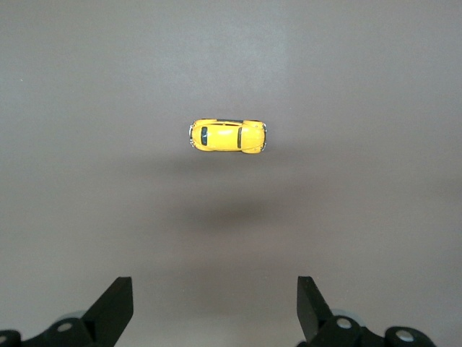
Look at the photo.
**Question:** What's the distance from my viewpoint to the yellow beetle car @ <227, 135> (centimetres)?
**Answer:** 38.1 cm.

**Question:** You're looking through the wrist camera. How would you move to aim straight at the yellow beetle car @ <227, 135> (centimetres)?
**Answer:** Right by 0.1 cm, up by 9.9 cm.

